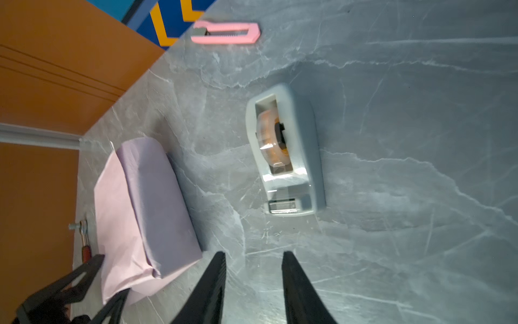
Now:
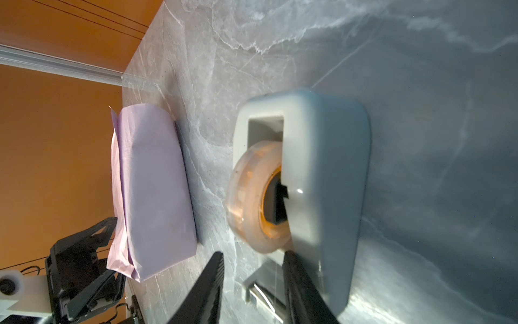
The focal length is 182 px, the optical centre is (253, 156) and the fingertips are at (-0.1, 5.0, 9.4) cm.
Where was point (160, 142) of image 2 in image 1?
[160, 166]
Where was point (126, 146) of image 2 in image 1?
[132, 169]
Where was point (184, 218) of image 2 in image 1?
[188, 226]
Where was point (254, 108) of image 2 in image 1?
[257, 97]
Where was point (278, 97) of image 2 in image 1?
[270, 88]
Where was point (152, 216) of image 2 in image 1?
[162, 221]
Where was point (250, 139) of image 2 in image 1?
[257, 113]
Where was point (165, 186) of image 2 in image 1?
[169, 198]
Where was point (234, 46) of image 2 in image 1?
[222, 87]
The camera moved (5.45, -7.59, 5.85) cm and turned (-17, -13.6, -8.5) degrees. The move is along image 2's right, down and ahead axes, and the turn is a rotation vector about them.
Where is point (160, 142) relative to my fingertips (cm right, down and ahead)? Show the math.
Same point in image 1: (160, 166)
Lens distortion: small
With the camera's turn undone = (160, 166) rotated by (17, 13.6, 8.5) degrees = (211, 102)
Shift in x = 211 - 160 = 51 px
Pixels from centre = 211 - 253 = -42 px
Depth = (focal length · move right - pixels from centre · move ahead) / shift = (182 · 5.45 - (-42) · 5.85) / 51 = (991.9 - (-245.7)) / 51 = 1237.6 / 51 = 24.3 cm
Right of the camera ≈ -12.3 cm
Down from the camera ≈ -1.7 cm
From the fingertips = (right, down, depth) - fingertips = (-12.3, -1.7, 24.3) - (-0.1, 5.0, 9.4) = (-12.2, -6.7, 14.9) cm
Would closing now pinch that exact spot? no
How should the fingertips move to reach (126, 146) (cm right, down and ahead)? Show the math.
Same point in image 1: (132, 169)
Lens distortion: small
With the camera's turn undone = (132, 169) rotated by (17, 13.6, 8.5) degrees = (187, 102)
Shift in x = 187 - 126 = 61 px
Pixels from centre = 187 - 253 = -66 px
Depth = (focal length · move right - pixels from centre · move ahead) / shift = (182 · 5.45 - (-66) · 5.85) / 61 = (991.9 - (-386.1)) / 61 = 1378 / 61 = 22.6 cm
Right of the camera = (x - centre x) · depth / focal length = (126 - 253) · 22.6 / 182 = -15.8 cm
Down from the camera = (y - centre y) · depth / focal length = (146 - 156) · 22.6 / 182 = -1.2 cm
From the fingertips = (right, down, depth) - fingertips = (-15.8, -1.2, 22.6) - (-0.1, 5.0, 9.4) = (-15.7, -6.2, 13.2) cm
Would closing now pinch that exact spot? no
